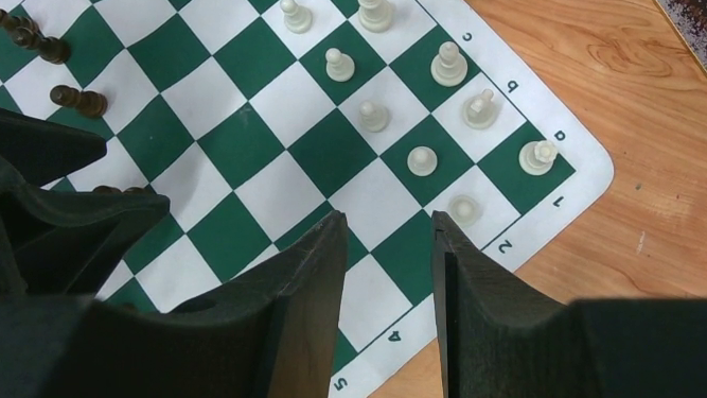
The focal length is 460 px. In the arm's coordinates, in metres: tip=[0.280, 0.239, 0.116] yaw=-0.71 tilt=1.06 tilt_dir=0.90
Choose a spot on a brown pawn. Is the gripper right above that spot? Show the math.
Brown pawn: pixel (84, 100)
Where the gripper would land: (410, 235)
Offset right in the picture ≈ -0.183 m
Offset up in the picture ≈ 0.075 m
Picture right, in the arm's axes = (cos(yaw), sin(yaw)) = (cos(-0.71), sin(-0.71)) = (0.758, -0.652)
Picture up, in the arm's axes = (-sin(yaw), cos(yaw)) = (0.652, 0.758)
Move = offset right * picture right + offset up * picture up = -0.183 * (0.758, -0.652) + 0.075 * (0.652, 0.758) = (-0.090, 0.176) m
New position = tip + move = (0.280, 0.239) + (-0.090, 0.176) = (0.190, 0.415) m
Distance to move = sqrt((-0.090)^2 + 0.176^2) = 0.198 m
Lined up (within 0.02 m)? 0.198 >= 0.02, so no
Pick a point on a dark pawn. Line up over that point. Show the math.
Dark pawn: pixel (52, 49)
Where the gripper would land: (410, 235)
Offset right in the picture ≈ -0.210 m
Offset up in the picture ≈ 0.108 m
Picture right, in the arm's axes = (cos(yaw), sin(yaw)) = (cos(-0.71), sin(-0.71)) = (0.758, -0.652)
Picture up, in the arm's axes = (-sin(yaw), cos(yaw)) = (0.652, 0.758)
Move = offset right * picture right + offset up * picture up = -0.210 * (0.758, -0.652) + 0.108 * (0.652, 0.758) = (-0.089, 0.219) m
New position = tip + move = (0.280, 0.239) + (-0.089, 0.219) = (0.191, 0.458) m
Distance to move = sqrt((-0.089)^2 + 0.219^2) = 0.236 m
Lined up before the move (within 0.02 m)? 0.236 >= 0.02, so no
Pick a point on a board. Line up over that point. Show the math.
Board: pixel (230, 128)
Where the gripper would land: (410, 235)
Offset right in the picture ≈ -0.102 m
Offset up in the picture ≈ 0.060 m
Picture right, in the arm's axes = (cos(yaw), sin(yaw)) = (cos(-0.71), sin(-0.71)) = (0.758, -0.652)
Picture up, in the arm's axes = (-sin(yaw), cos(yaw)) = (0.652, 0.758)
Move = offset right * picture right + offset up * picture up = -0.102 * (0.758, -0.652) + 0.060 * (0.652, 0.758) = (-0.038, 0.112) m
New position = tip + move = (0.280, 0.239) + (-0.038, 0.112) = (0.242, 0.351) m
Distance to move = sqrt((-0.038)^2 + 0.112^2) = 0.118 m
Lined up before the move (within 0.02 m)? 0.118 >= 0.02, so no
